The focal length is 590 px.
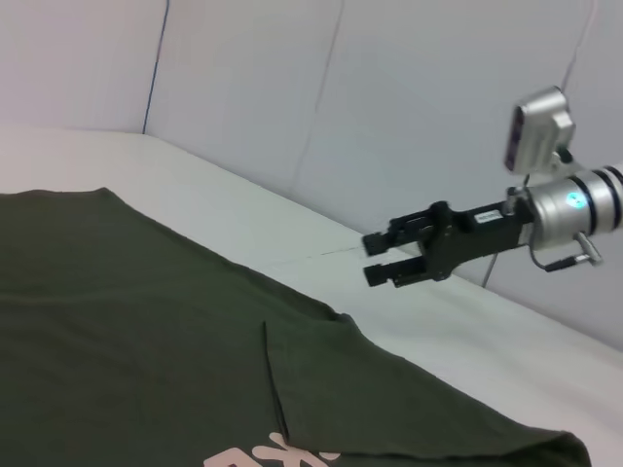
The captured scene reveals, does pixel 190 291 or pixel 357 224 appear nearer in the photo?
pixel 190 291

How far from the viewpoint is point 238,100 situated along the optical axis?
110.7 cm

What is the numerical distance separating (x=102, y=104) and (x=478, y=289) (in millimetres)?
752

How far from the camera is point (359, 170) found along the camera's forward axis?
3.265 ft

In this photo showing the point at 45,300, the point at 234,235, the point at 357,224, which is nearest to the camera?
the point at 45,300

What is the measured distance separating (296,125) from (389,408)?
664 millimetres

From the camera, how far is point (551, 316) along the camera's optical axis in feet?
2.791

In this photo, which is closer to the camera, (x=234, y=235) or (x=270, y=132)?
(x=234, y=235)

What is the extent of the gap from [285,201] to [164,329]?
0.565 metres

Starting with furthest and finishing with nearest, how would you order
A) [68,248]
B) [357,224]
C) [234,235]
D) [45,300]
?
1. [357,224]
2. [234,235]
3. [68,248]
4. [45,300]

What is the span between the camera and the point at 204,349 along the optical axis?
491 millimetres

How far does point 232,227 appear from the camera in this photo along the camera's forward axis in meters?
0.831

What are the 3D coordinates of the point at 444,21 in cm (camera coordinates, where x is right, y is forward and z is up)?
(20.8, 89.2, 32.2)

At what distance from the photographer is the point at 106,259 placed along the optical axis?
0.602 metres

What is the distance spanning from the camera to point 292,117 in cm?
105.3

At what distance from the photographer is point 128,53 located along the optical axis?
1.115m

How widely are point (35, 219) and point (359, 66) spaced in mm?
565

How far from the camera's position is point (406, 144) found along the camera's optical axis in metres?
0.945

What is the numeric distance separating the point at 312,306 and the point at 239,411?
215 millimetres

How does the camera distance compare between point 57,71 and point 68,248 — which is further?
point 57,71

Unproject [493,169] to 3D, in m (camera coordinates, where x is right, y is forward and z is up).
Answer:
(0.276, 0.876, 0.100)

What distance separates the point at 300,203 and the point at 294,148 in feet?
0.327

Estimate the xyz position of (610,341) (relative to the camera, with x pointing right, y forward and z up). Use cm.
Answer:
(41.7, 81.6, -14.1)
